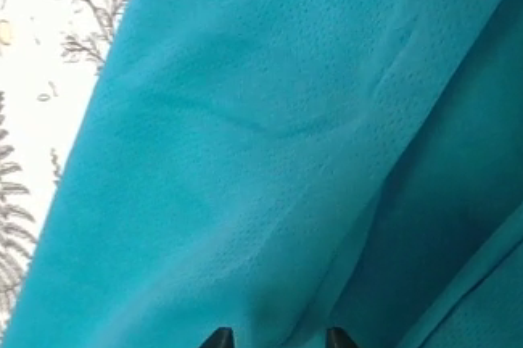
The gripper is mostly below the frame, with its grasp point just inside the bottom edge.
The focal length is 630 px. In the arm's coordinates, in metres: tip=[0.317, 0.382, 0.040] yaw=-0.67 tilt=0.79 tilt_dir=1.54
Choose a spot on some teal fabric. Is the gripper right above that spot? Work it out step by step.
Teal fabric: pixel (461, 115)
Going straight down, the gripper lands at: (295, 330)
Gap right in the image ≈ 0.035 m
Gap up in the image ≈ 0.052 m
Image right, in the arm's axes = (cos(yaw), sin(yaw)) = (cos(-0.67), sin(-0.67)) = (0.784, -0.621)
Image up, in the arm's axes = (-sin(yaw), cos(yaw)) = (0.621, 0.784)
Move = gap right × image right + gap up × image up = 0.035 × (0.784, -0.621) + 0.052 × (0.621, 0.784) = (0.060, 0.019) m
Target = tip + move = (0.317, 0.382) + (0.060, 0.019) = (0.377, 0.401) m
Length of the move = √(0.060² + 0.019²) = 0.063 m
Lined up (within 0.02 m)? 0.063 ≥ 0.02, so no
